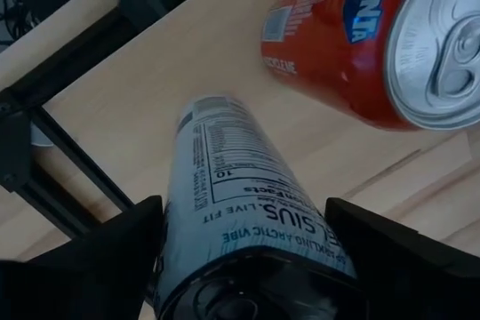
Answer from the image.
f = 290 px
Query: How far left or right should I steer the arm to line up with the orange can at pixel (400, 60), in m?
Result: About 0.042 m to the right.
